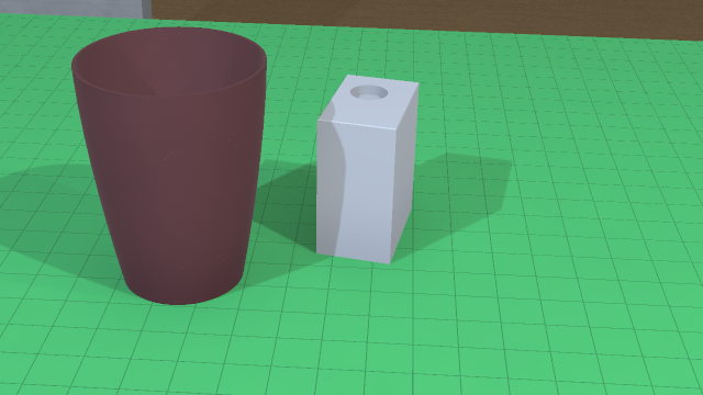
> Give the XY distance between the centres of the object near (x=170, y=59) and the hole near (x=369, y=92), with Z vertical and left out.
Approx. 4.3 in
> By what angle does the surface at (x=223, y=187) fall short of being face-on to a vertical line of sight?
Approx. 83 degrees
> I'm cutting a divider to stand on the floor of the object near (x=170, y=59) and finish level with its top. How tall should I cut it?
Approx. 4.4 in
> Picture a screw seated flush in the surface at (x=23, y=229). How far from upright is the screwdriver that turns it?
Approx. 0 degrees
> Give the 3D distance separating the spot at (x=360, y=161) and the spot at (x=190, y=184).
Approx. 3.7 in
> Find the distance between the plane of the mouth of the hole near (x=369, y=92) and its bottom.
Approx. 0.2 in
